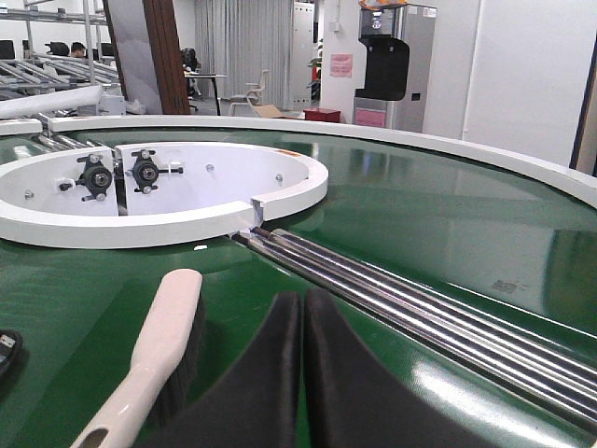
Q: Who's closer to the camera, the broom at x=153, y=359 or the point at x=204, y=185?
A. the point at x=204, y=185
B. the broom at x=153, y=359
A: B
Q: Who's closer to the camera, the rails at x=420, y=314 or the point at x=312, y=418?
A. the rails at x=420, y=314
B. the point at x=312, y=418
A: B
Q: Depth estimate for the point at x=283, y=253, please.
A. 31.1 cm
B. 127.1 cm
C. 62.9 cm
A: C
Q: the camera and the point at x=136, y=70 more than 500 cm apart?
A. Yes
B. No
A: B
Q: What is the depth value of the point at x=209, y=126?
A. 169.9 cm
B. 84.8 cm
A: A
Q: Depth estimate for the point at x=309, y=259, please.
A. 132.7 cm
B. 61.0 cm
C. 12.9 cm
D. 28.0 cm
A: B
